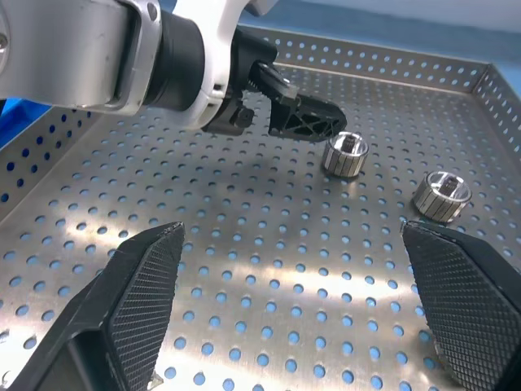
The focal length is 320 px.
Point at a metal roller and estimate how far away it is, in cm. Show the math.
Pixel: (442, 195)
Edges: (428, 217), (455, 175)
Size in pixels = √((455 − 428)² + (217 − 175)²) = 50 px
Physical size ≈ 4.0 cm
Depth = focal length × physical size ÷ size in pixels = 320 × 4.0 ÷ 50 = 25.6 cm
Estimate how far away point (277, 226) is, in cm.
24.2
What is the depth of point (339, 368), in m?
0.18
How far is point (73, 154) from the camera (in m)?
0.28
